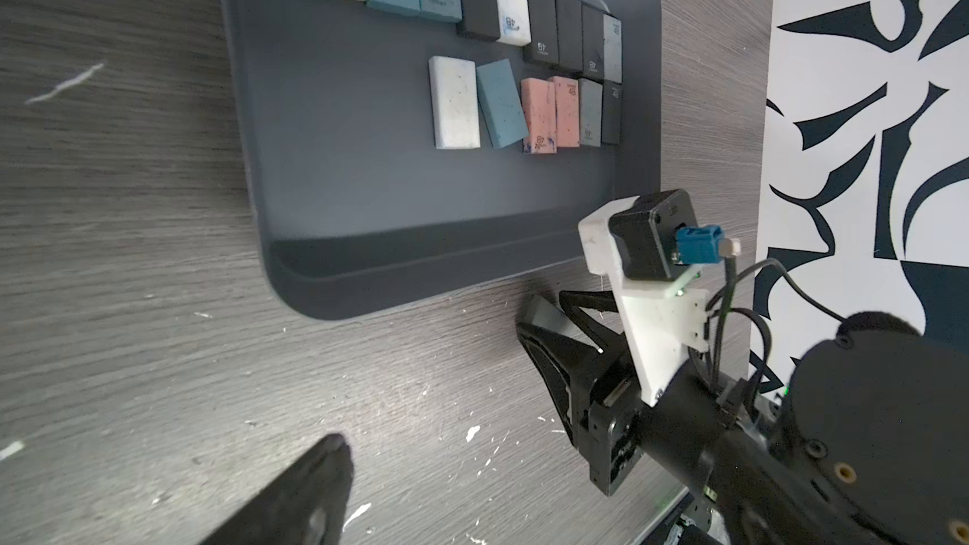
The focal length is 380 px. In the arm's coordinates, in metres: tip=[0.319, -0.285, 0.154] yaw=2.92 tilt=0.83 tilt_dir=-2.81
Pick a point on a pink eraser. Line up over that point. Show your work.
Pink eraser: at (536, 91)
Spot straight below the gripper: (345, 334)
Gap right in the picture: about 0.117 m
Gap up in the picture: about 0.132 m
Picture right, in the arm's axes = (cos(yaw), sin(yaw)) = (cos(2.92), sin(2.92)) = (-0.976, 0.220)
Picture up, in the arm's axes = (-sin(yaw), cos(yaw)) = (-0.220, -0.976)
Move = gap right * picture right + gap up * picture up = 0.117 * (-0.976, 0.220) + 0.132 * (-0.220, -0.976) = (-0.143, -0.103) m
Goal = tip + move = (0.319, -0.285) + (-0.143, -0.103) = (0.176, -0.388) m
Length of the move = sqrt((-0.143)^2 + (-0.103)^2) = 0.176 m
Lined up to begin with (within 0.02 m)? 0.176 >= 0.02, so no
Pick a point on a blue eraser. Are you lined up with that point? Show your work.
Blue eraser: at (499, 97)
Spot straight below the gripper: (345, 334)
Gap right in the picture: about 0.085 m
Gap up in the picture: about 0.123 m
Picture right, in the arm's axes = (cos(yaw), sin(yaw)) = (cos(2.92), sin(2.92)) = (-0.976, 0.220)
Picture up, in the arm's axes = (-sin(yaw), cos(yaw)) = (-0.220, -0.976)
Move = gap right * picture right + gap up * picture up = 0.085 * (-0.976, 0.220) + 0.123 * (-0.220, -0.976) = (-0.110, -0.101) m
Goal = tip + move = (0.319, -0.285) + (-0.110, -0.101) = (0.209, -0.386) m
Length of the move = sqrt((-0.110)^2 + (-0.101)^2) = 0.149 m
Lined up (within 0.02 m)? 0.149 >= 0.02, so no
